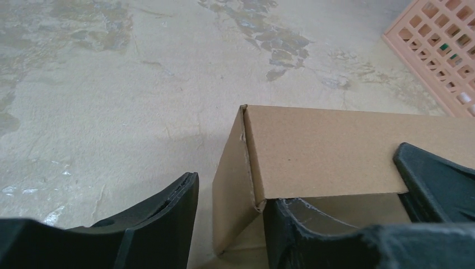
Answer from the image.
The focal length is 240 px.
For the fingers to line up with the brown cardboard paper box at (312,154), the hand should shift 4.1 cm right.
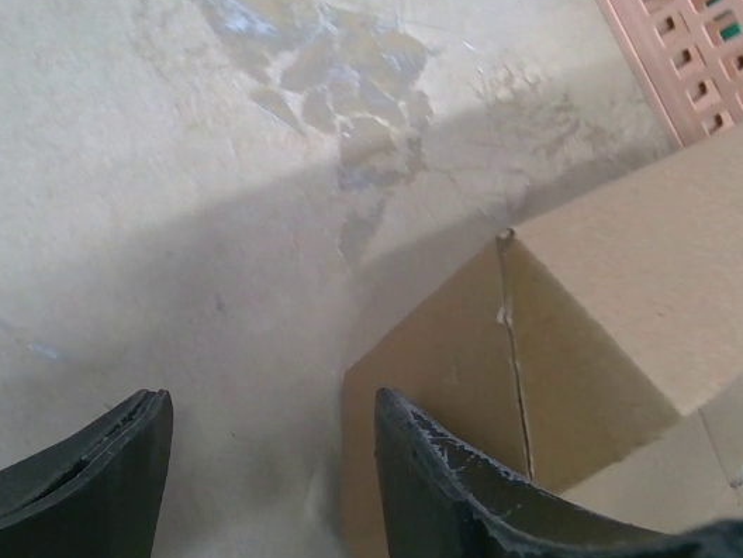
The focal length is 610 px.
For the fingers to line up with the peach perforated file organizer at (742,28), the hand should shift 24.1 cm right.
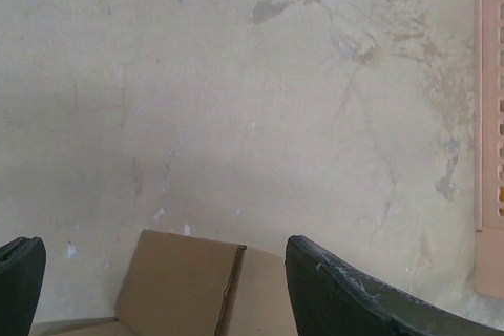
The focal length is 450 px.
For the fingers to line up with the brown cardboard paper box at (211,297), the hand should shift 1.8 cm right.
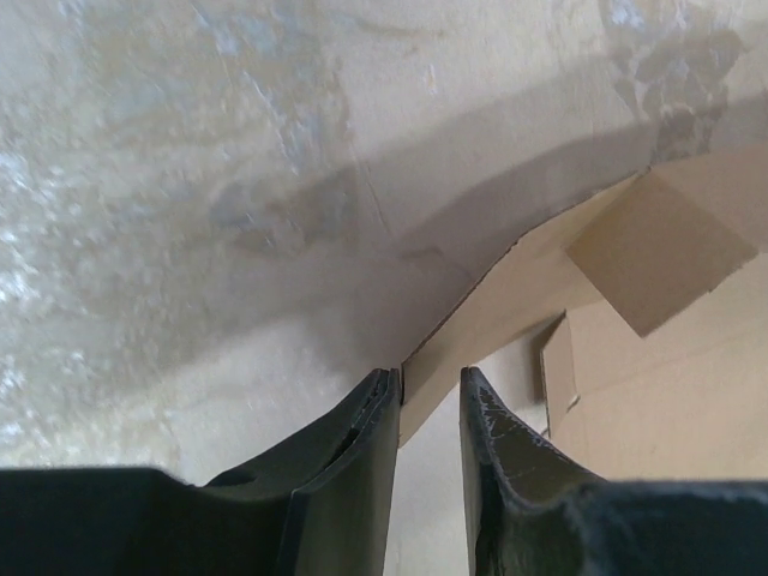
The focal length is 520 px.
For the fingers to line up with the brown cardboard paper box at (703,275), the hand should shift 8.1 cm right.
